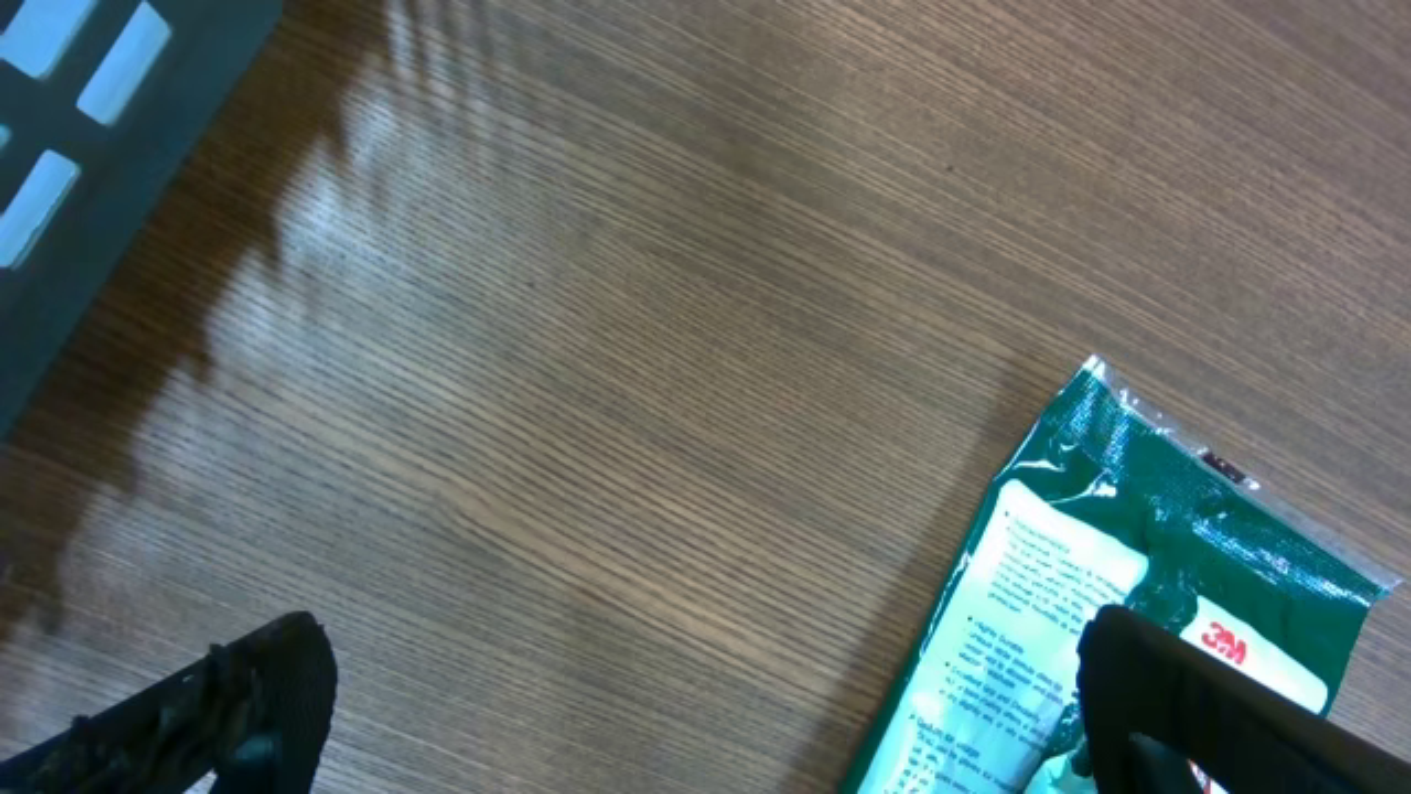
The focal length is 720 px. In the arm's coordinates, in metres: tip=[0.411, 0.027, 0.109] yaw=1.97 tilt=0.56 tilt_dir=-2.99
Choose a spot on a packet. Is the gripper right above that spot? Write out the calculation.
Packet: at (1125, 519)
Where the gripper would land: (645, 545)
Error right in the picture ≈ 0.153 m
Error up in the picture ≈ 0.008 m
Picture right, in the arm's axes = (cos(yaw), sin(yaw)) = (cos(1.97), sin(1.97)) = (-0.389, 0.921)
Picture up, in the arm's axes = (-sin(yaw), cos(yaw)) = (-0.921, -0.389)
Move = error right × picture right + error up × picture up = 0.153 × (-0.389, 0.921) + 0.008 × (-0.921, -0.389) = (-0.067, 0.138) m
Target = tip + move = (0.411, 0.027) + (-0.067, 0.138) = (0.344, 0.165) m
Distance to move = √((-0.067)² + 0.138²) = 0.153 m
Lined up (within 0.02 m)? 0.153 ≥ 0.02, so no
